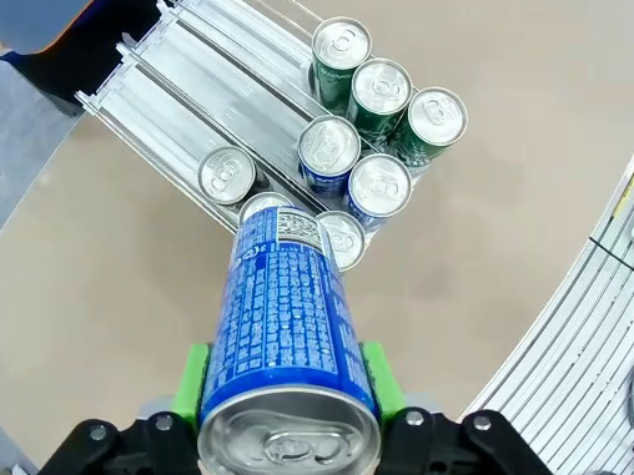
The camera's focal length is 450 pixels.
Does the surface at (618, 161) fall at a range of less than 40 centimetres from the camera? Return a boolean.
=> False
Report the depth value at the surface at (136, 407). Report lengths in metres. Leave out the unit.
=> 0.489
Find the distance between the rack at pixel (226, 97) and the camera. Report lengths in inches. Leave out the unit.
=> 19.7
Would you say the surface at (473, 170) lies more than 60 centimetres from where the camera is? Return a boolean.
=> False
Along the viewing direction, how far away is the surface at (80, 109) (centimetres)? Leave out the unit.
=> 137.8
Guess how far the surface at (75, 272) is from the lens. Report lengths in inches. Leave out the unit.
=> 19.6
